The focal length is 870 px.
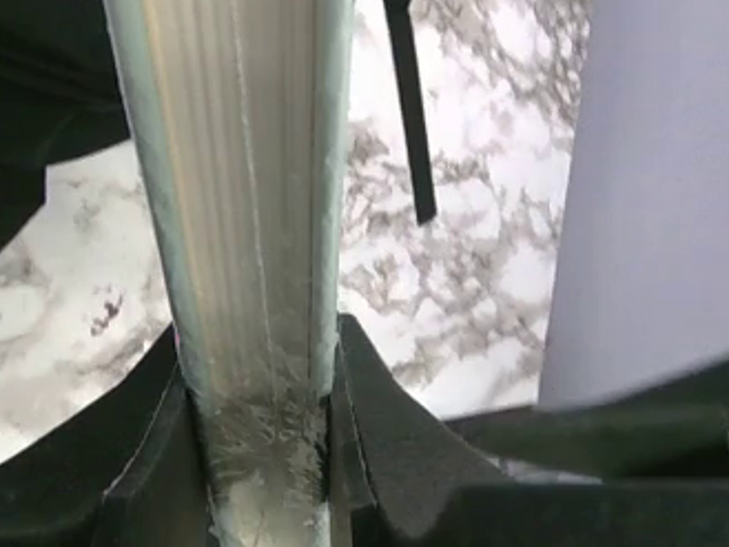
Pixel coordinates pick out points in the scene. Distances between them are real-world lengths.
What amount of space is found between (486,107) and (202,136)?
2.163ft

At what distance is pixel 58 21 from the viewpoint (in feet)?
0.959

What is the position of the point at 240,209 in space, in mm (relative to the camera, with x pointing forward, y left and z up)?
(85, 12, 6)

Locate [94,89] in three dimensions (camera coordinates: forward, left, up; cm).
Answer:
(30.7, 9.8, 6.7)

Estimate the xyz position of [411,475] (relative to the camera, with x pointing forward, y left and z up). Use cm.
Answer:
(8.1, -0.4, -1.8)

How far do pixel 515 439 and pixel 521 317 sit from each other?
53.8cm

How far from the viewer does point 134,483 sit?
8.2cm

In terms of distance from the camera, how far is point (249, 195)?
0.084 m

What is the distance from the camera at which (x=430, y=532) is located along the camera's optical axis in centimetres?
4.2

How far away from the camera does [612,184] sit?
0.858 metres

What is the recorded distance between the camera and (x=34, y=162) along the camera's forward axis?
1.183 ft

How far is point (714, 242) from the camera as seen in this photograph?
0.806 m

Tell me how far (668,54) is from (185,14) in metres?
0.838

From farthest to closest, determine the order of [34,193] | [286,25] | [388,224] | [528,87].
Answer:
[528,87]
[388,224]
[34,193]
[286,25]

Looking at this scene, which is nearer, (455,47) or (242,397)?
(242,397)

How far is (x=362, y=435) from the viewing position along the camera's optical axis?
93mm

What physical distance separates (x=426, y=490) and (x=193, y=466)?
2.02 inches

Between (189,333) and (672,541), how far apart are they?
74 mm

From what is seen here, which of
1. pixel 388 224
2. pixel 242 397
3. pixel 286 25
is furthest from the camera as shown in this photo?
pixel 388 224

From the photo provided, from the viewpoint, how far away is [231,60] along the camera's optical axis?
72 mm

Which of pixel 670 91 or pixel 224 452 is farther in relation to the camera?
pixel 670 91

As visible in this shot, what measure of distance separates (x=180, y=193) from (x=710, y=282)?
0.799 meters

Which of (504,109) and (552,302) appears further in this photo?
(552,302)
